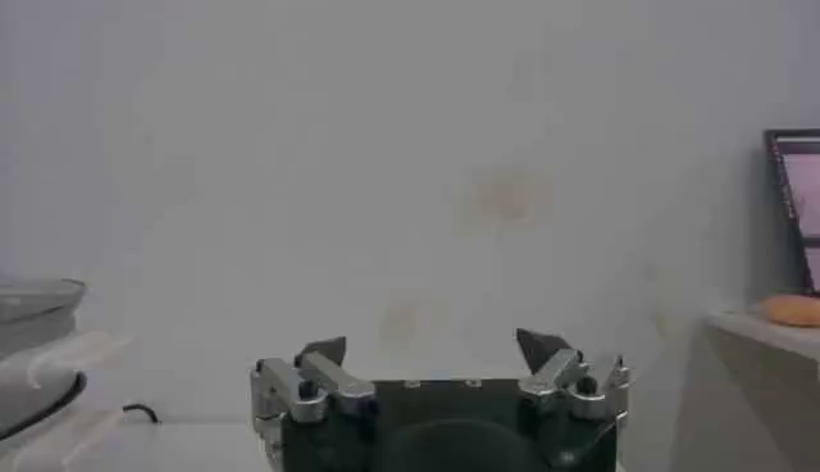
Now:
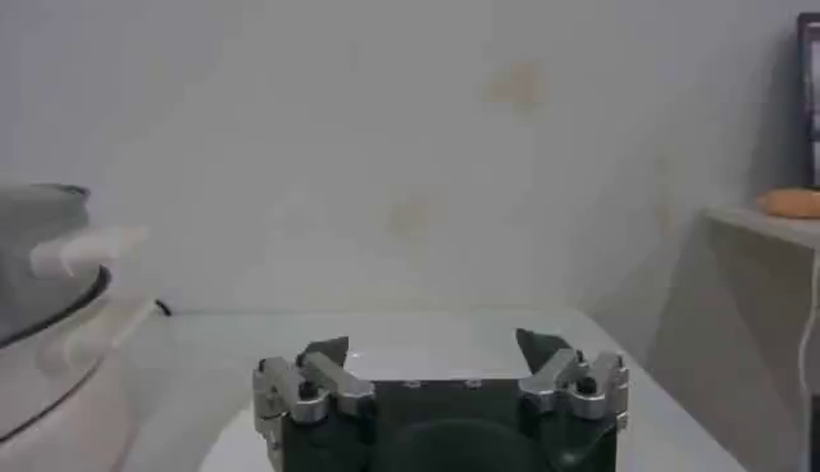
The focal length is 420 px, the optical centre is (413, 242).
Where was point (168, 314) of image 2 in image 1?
[155, 421]
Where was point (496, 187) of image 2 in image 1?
[487, 294]
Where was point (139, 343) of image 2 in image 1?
[116, 453]
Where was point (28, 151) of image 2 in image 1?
[49, 258]
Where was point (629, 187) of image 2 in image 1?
[623, 294]
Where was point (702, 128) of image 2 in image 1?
[690, 235]
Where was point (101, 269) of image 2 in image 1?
[79, 375]
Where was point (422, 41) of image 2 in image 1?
[411, 160]
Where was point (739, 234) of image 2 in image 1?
[748, 342]
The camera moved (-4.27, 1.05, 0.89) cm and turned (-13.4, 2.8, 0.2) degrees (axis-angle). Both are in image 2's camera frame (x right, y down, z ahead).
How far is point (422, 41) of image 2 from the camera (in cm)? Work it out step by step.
Match in image 1: (411, 160)
Lens distortion: small
Without the rotation = (411, 160) rotated by (13.4, -2.8, -0.2) degrees = (389, 51)
Parallax in x = 389 − 422 = -33 px
Pixels from centre = 389 − 413 = -24 px
Depth = (focal length × move right − pixels from centre × move ahead) ÷ parallax = (420 × (-4.27) − (-24) × 0.89) ÷ (-33) = (-1793.4 − (-21.36)) ÷ (-33) = -1772.04 ÷ (-33) = 53.7 cm
